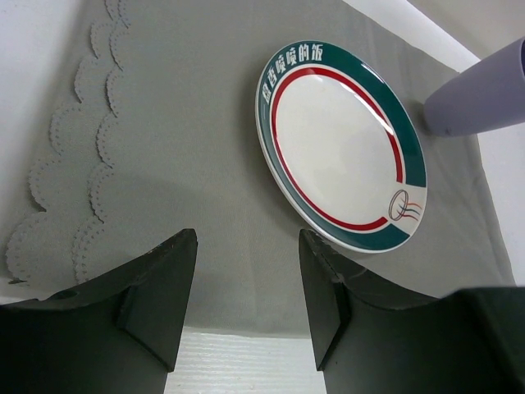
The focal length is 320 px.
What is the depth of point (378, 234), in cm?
27.6
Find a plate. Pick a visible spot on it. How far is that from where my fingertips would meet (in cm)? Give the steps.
Where the fingertips would meet: pixel (252, 236), depth ≈ 14.9 cm
Plate: pixel (340, 143), depth ≈ 29.7 cm
Ahead = object depth - fingertip depth = 29.7 - 14.9 = 14.8 cm
Right of the fingertips ≈ 7.6 cm
Down from the fingertips ≈ -7.0 cm
Total distance = √(ahead² + right² + down²) = √(14.8² + 7.6² + (-7.0)²) = 18.0 cm
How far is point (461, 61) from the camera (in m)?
0.539
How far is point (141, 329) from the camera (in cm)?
8.3
